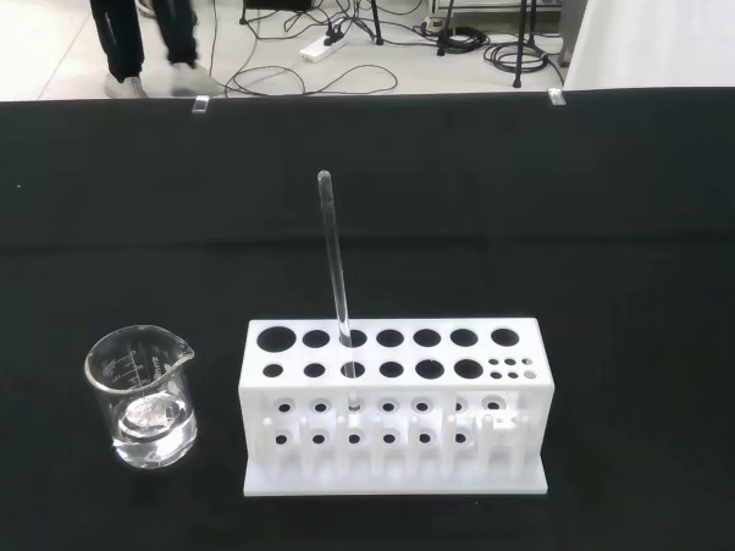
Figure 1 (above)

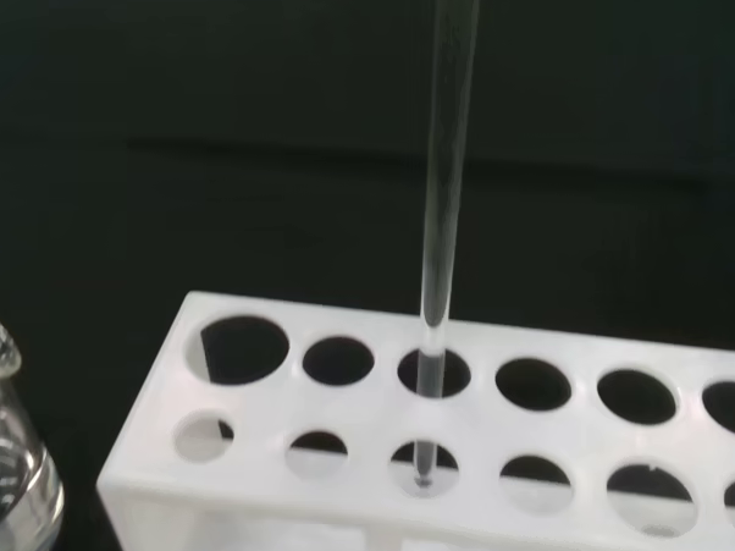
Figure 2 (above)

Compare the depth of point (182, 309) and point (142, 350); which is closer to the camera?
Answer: Point (182, 309).
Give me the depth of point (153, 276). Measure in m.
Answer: 0.374 m.
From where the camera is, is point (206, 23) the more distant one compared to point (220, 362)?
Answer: Yes.
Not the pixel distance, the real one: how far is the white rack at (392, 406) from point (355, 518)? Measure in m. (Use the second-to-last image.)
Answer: 0.086 m.
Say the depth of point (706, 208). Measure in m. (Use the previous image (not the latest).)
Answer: 0.849 m.
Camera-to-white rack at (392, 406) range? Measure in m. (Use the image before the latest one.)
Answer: 0.560 m.
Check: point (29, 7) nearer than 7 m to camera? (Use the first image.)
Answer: Yes.
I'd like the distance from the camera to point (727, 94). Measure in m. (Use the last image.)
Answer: 0.503 m.
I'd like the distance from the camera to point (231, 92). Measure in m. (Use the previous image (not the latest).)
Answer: 2.681 m.
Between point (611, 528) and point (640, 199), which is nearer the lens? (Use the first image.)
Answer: Point (611, 528).
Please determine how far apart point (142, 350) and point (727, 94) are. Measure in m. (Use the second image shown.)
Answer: 0.410 m.
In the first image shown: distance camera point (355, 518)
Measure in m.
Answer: 0.555 m.
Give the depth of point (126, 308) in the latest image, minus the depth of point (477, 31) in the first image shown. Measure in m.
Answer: -2.644 m.
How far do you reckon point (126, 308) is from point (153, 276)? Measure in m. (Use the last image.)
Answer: 0.024 m.
